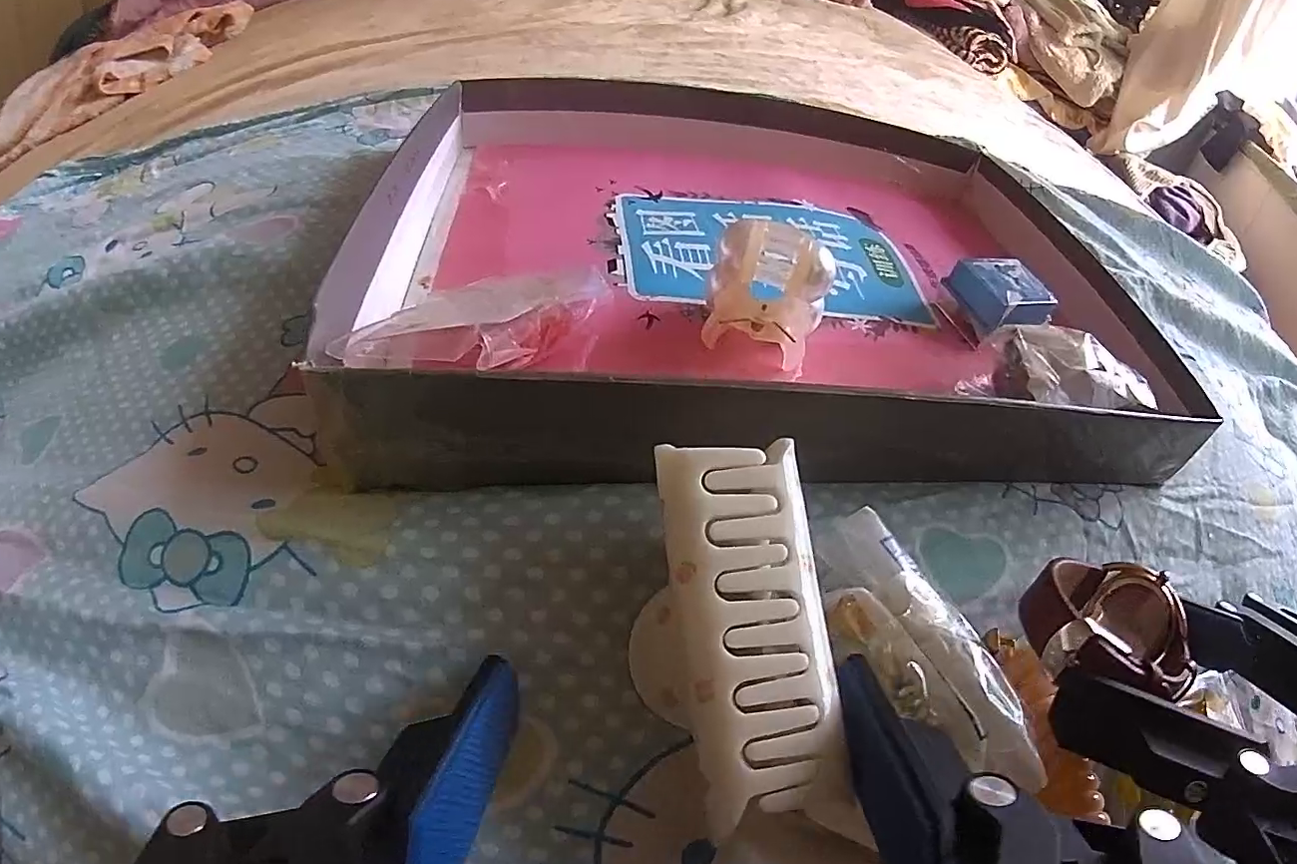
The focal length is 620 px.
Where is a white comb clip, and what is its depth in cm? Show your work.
Location: (729, 655)
Opposite edges: (689, 447), (762, 808)
Span in the image = √((762 - 689)² + (808 - 447)²) = 368 px
Real span ≈ 6.5 cm
Distance from the camera = focal length × real span / span in the image = 620 × 6.5 / 368 = 11.0 cm
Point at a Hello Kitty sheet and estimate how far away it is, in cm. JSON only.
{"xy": [148, 615], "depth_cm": 10.3}
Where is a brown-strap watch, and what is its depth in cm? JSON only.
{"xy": [1100, 633], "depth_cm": 10.6}
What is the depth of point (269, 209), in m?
0.202
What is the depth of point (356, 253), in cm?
14.1
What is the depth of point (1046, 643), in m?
0.115
